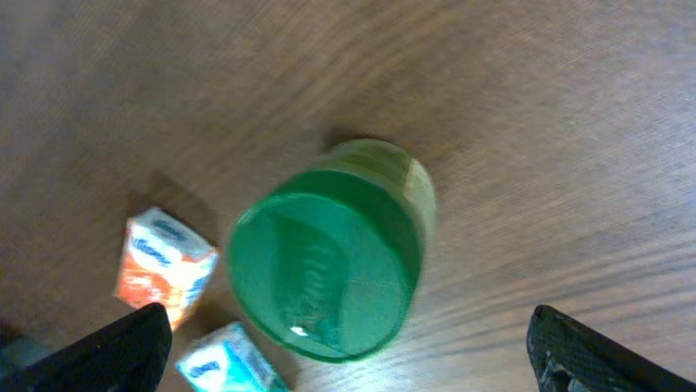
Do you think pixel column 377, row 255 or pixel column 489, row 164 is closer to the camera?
pixel column 377, row 255
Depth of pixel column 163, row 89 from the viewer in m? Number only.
0.214
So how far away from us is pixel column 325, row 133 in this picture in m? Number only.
0.189
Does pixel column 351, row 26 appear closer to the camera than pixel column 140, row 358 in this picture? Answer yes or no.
No
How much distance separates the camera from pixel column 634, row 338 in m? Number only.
0.173
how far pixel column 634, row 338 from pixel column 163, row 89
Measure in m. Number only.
0.291
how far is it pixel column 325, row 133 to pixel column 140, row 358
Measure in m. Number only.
0.134
